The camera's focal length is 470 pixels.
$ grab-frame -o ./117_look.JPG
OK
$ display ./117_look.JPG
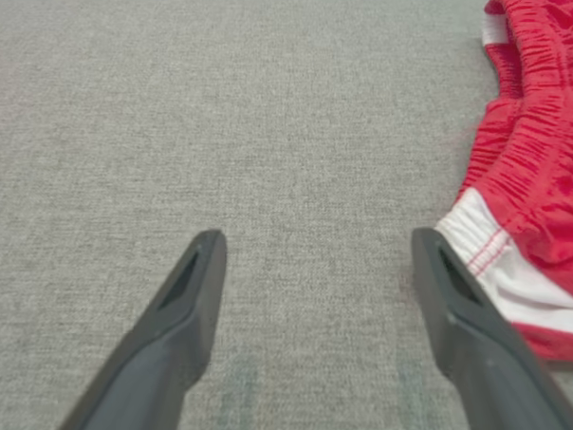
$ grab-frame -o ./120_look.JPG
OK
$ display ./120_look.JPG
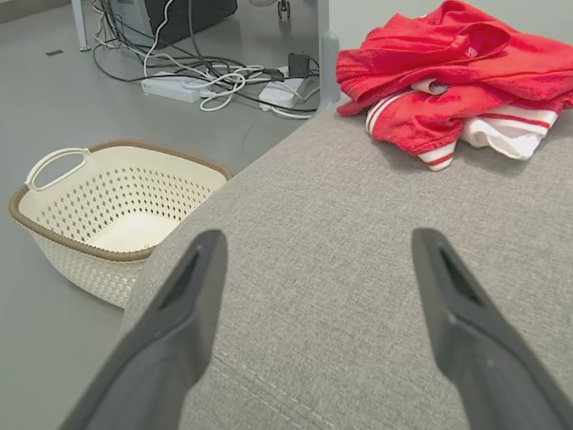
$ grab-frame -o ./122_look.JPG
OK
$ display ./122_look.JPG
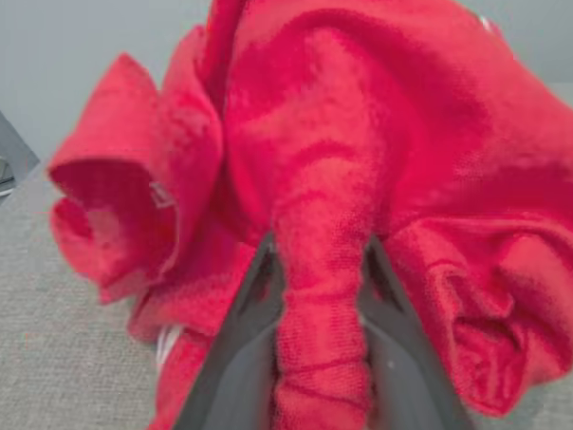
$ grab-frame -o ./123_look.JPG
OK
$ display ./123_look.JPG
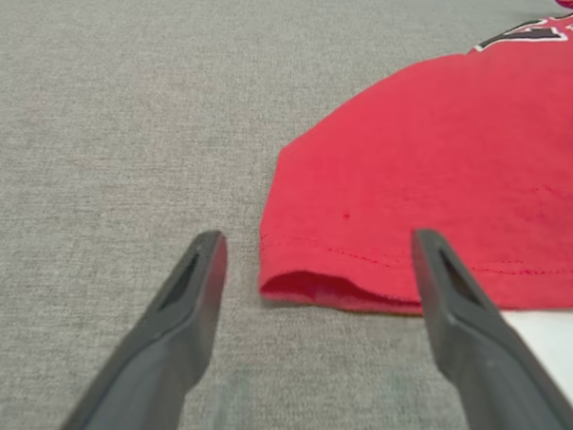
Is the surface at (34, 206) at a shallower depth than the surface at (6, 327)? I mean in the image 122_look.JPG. No
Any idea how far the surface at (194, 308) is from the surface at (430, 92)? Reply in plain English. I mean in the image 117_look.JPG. Approximately 18.0 centimetres.
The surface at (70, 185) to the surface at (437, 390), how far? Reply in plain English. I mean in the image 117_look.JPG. Straight line: 15.1 centimetres.
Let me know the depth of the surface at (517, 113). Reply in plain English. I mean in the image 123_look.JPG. Estimated at 18.6 centimetres.
